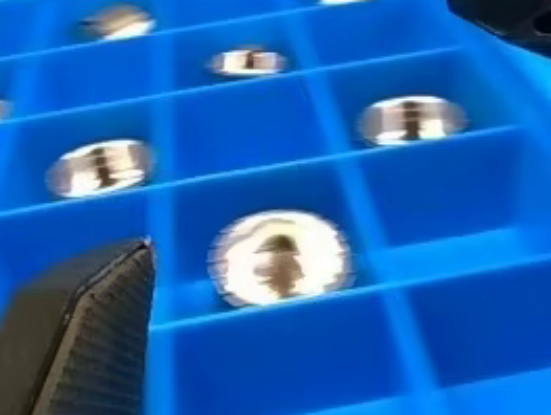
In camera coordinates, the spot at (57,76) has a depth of 305 millimeters.
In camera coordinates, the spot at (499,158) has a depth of 227 millimeters.
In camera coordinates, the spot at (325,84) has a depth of 260 millimeters.
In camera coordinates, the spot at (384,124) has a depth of 253 millimeters.
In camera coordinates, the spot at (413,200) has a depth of 231 millimeters.
